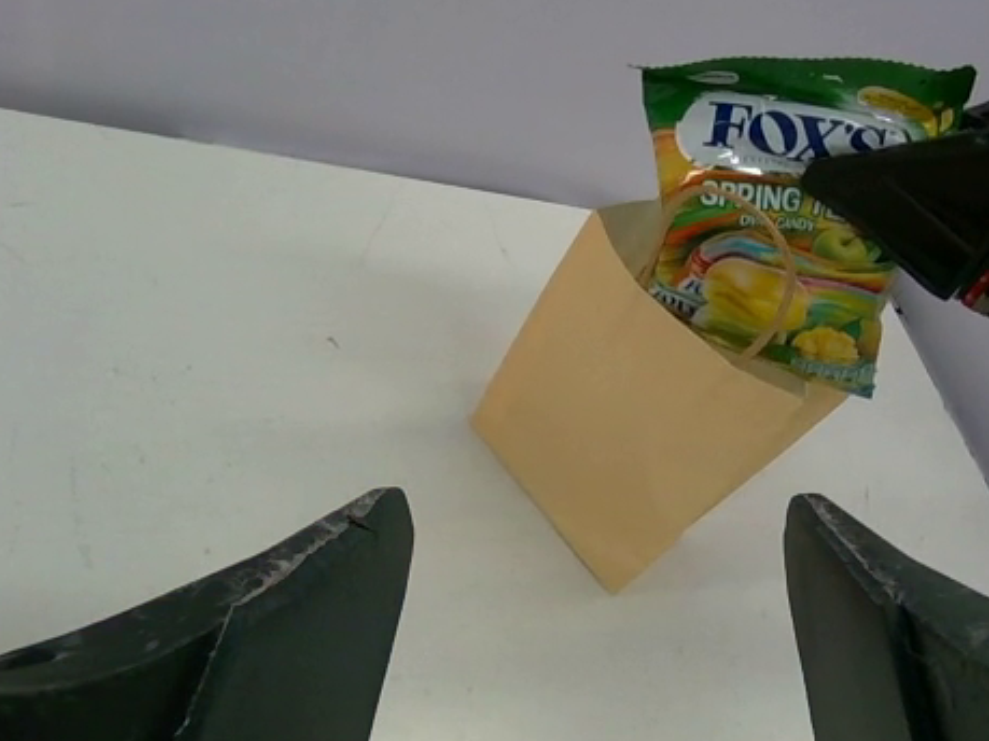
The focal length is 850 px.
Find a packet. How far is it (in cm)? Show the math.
Location: (787, 214)
Edge pixels: (721, 344), (814, 59)
Size in pixels = sqrt((814 - 721)^2 + (344 - 59)^2) = 300 px
Real size: about 13.1 cm
Depth = focal length * real size / size in pixels = 850 * 13.1 / 300 = 37.1 cm
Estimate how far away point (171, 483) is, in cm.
45.5
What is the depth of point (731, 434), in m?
0.420
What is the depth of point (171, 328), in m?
0.506
